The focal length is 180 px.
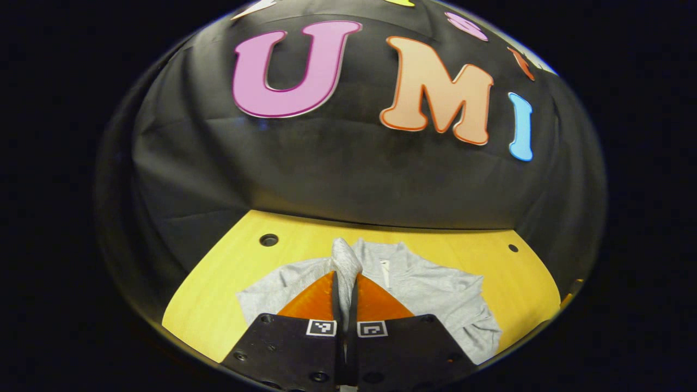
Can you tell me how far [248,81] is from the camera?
277 millimetres

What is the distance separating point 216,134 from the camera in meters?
0.338

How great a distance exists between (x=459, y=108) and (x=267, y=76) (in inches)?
18.84

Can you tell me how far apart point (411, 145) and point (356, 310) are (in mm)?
401

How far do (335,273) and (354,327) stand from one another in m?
0.070

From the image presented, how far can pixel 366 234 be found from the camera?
18.87 inches

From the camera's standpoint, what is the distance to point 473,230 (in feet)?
1.656

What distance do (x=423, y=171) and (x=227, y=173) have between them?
0.538 m

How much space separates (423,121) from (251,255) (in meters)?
0.547

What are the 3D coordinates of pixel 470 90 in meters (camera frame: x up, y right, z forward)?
(0.320, 0.319, 0.280)

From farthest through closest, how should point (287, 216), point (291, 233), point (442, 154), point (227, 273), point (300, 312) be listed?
point (287, 216) > point (291, 233) > point (442, 154) > point (227, 273) > point (300, 312)

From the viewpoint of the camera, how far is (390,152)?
1.305 feet

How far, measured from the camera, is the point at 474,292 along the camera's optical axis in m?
0.248

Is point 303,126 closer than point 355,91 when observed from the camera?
No

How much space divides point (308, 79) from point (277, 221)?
1.460 ft

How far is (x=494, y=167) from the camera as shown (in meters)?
0.368

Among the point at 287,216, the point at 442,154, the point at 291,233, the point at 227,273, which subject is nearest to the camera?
the point at 227,273

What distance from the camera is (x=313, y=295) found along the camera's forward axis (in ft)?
0.317

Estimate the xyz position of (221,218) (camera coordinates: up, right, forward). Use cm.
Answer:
(-7.9, -43.3, 48.2)

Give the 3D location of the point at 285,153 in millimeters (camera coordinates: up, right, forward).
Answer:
(124, -155, 396)

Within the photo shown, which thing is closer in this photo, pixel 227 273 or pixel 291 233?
pixel 227 273

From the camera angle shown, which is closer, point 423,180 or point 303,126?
point 303,126

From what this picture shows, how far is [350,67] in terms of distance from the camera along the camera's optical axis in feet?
0.925
